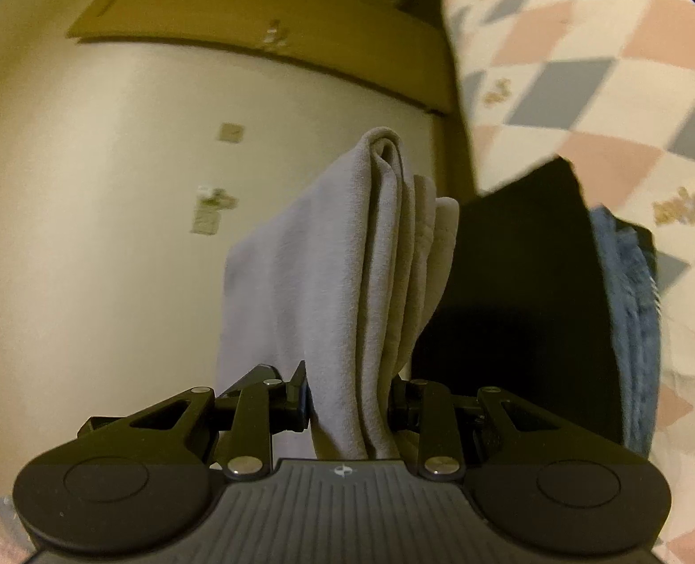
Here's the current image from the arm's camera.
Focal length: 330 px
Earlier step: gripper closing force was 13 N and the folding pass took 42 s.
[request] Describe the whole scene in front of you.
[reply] A folded grey cloth item stands between the fingers of my black gripper, next to a folded black item and a blue denim one. They are on a cloth patterned with peach, grey and cream diamonds. A pale wall with small square fittings is in the background, and the view looks tilted.
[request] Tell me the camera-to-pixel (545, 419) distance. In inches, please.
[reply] 2.7 inches
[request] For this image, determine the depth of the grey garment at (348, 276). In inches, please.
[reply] 3.7 inches
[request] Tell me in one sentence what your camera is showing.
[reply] My black gripper is around a folded grey cloth item, with folded black and blue items beside it on a diamond-patterned cloth.
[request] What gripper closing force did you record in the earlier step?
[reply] 13 N
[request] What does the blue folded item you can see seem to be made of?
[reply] Denim
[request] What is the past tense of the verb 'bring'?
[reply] Brought
